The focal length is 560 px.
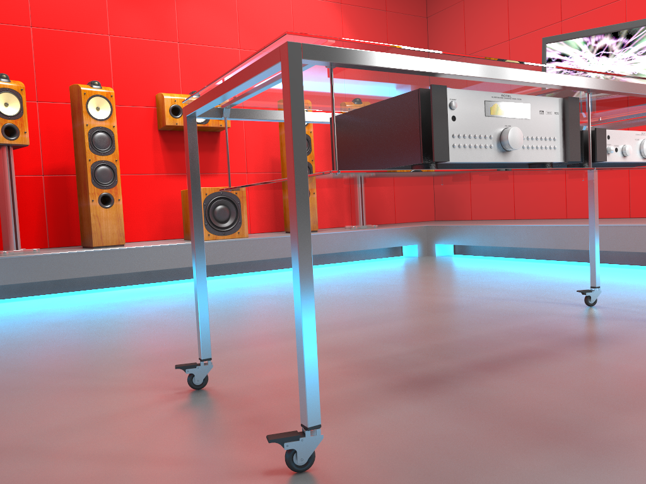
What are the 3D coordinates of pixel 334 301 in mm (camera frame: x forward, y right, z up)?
(2538, 50, -270)

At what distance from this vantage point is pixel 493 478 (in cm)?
84

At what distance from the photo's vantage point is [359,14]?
16.7ft

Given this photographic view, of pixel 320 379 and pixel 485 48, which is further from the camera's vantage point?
pixel 485 48

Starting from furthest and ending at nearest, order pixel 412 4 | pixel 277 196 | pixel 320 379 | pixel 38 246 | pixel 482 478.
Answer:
pixel 412 4 → pixel 277 196 → pixel 38 246 → pixel 320 379 → pixel 482 478

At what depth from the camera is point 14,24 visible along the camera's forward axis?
12.2 feet

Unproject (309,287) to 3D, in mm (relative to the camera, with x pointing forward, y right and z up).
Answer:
(876, -21, -71)

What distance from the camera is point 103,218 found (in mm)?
3507

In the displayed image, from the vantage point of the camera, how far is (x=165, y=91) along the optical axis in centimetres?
423

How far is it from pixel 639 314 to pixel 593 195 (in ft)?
1.50

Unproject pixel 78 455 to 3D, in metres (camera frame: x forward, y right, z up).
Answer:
(1.00, -0.44, -0.38)

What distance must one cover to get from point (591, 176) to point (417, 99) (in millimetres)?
826

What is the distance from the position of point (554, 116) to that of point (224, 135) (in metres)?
3.55

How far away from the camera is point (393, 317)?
6.91ft

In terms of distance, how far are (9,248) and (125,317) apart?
140 cm

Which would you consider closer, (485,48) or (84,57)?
(84,57)

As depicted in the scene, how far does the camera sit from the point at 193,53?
434cm

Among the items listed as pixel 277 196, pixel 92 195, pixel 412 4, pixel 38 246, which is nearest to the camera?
pixel 92 195

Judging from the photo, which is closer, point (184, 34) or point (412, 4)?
point (184, 34)

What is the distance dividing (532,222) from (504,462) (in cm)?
334

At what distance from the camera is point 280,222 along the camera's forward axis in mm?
4745

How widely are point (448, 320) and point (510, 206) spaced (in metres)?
3.07

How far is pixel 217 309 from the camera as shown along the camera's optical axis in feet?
8.19
